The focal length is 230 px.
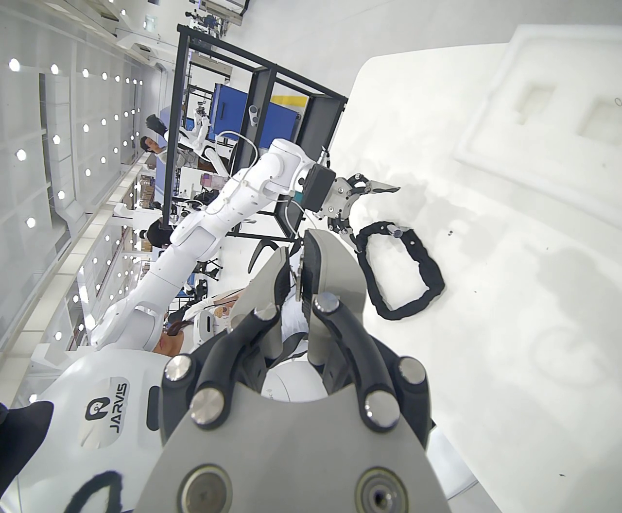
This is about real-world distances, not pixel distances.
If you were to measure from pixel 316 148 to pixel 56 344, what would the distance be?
6.208 m

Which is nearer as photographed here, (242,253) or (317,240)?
(317,240)

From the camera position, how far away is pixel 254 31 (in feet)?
14.237

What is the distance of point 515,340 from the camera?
0.306 m

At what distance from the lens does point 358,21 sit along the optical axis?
180.9cm

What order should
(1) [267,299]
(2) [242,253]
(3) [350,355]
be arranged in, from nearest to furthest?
1. (3) [350,355]
2. (1) [267,299]
3. (2) [242,253]

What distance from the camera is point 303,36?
2.662 m

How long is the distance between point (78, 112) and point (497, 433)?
7191 millimetres

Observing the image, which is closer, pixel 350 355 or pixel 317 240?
pixel 350 355

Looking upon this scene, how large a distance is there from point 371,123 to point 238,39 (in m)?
6.308

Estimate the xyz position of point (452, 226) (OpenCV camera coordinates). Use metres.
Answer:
(0.264, -0.038, 0.401)

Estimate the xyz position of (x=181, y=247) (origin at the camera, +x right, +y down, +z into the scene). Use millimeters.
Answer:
(-281, 1, 532)

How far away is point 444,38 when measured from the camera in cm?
112.8

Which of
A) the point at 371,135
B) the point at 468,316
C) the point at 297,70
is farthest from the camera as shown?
the point at 297,70

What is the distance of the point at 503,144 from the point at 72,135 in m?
6.876

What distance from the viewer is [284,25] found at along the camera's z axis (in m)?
3.244

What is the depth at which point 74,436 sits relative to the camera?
0.256 m

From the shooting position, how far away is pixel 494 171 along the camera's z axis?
313 mm

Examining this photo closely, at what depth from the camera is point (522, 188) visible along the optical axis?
0.314 m

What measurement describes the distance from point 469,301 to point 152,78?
27.743ft

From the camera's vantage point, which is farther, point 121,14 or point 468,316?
point 121,14

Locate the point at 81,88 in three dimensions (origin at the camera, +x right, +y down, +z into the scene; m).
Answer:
(-4.600, -3.329, 4.382)

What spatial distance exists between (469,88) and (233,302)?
1127 millimetres
